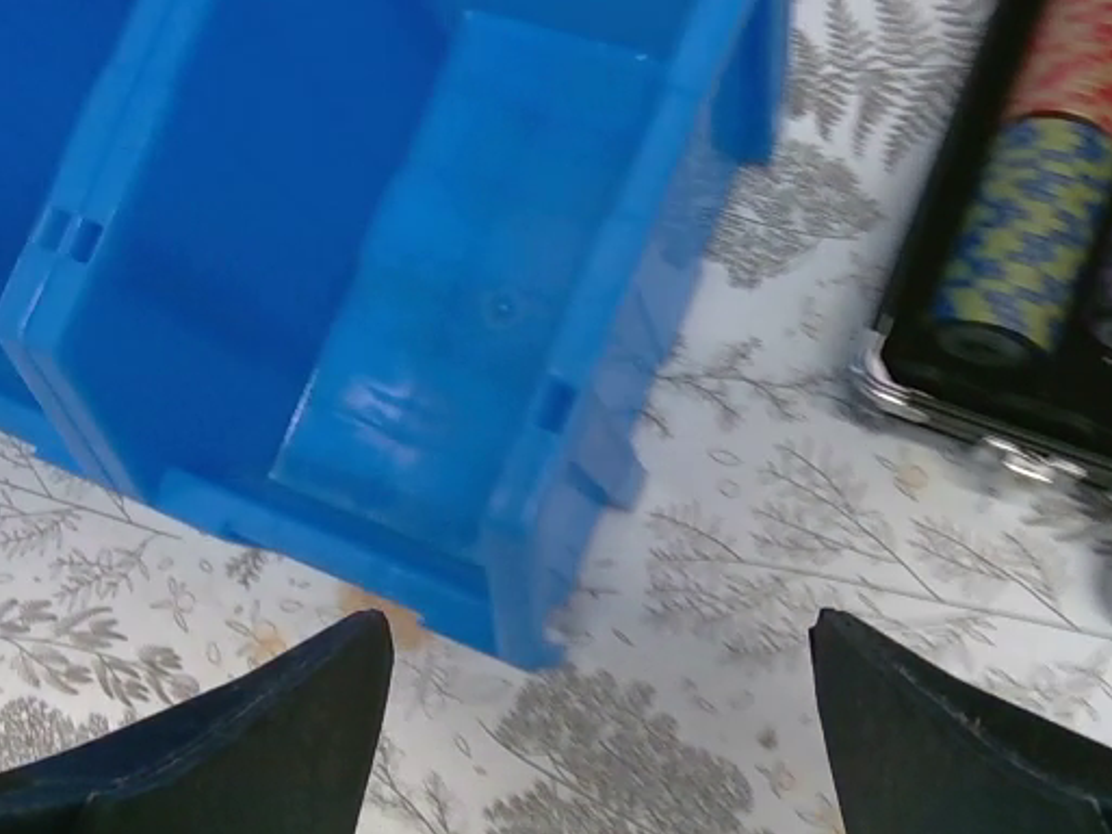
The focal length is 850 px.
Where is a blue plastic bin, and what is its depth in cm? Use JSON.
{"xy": [343, 302], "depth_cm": 33.1}
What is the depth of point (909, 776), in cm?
10.4
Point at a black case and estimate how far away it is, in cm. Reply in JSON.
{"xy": [1071, 421], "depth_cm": 24.3}
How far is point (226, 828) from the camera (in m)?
0.09
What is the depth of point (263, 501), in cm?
27.7
